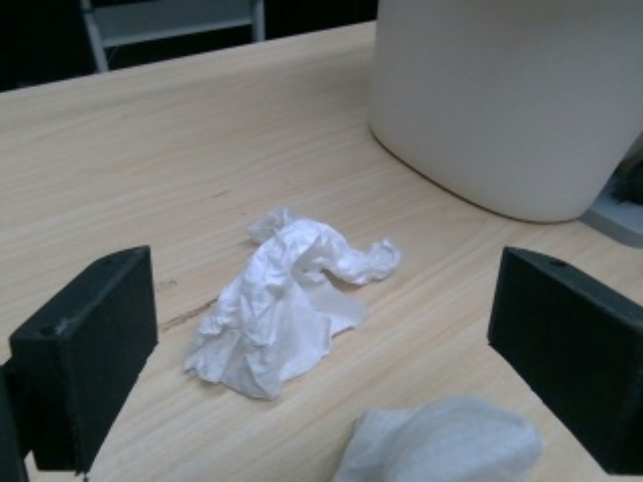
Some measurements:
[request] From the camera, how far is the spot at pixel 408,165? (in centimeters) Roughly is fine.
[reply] around 31 cm
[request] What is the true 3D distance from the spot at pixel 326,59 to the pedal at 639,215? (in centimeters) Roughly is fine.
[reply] around 33 cm
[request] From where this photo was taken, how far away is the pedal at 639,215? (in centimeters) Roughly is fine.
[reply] around 26 cm
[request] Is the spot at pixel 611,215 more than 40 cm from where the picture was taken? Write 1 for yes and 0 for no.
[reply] 0
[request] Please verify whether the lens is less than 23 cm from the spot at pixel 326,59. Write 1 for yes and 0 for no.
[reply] 0
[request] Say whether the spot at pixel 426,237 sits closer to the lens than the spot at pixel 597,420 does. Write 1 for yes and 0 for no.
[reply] 0
